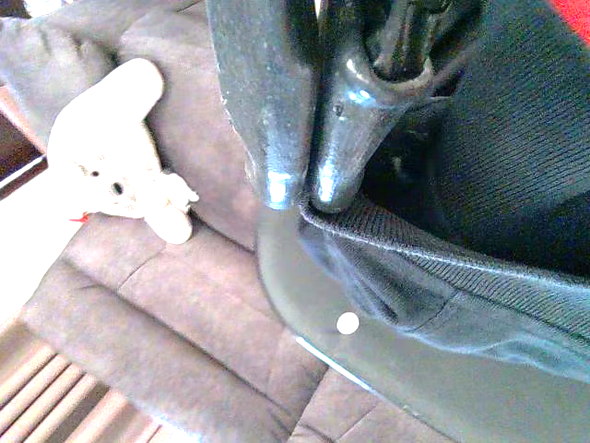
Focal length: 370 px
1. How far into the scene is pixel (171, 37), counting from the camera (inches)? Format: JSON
{"result_in": 24.9}
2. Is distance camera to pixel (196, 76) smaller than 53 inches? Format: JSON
{"result": true}
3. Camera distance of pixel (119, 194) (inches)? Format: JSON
{"result_in": 29.5}
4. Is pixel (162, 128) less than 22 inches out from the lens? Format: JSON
{"result": false}
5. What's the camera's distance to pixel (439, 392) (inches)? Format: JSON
{"result_in": 11.6}
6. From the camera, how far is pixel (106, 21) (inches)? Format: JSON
{"result_in": 26.4}
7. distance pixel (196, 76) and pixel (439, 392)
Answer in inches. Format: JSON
{"result_in": 23.1}
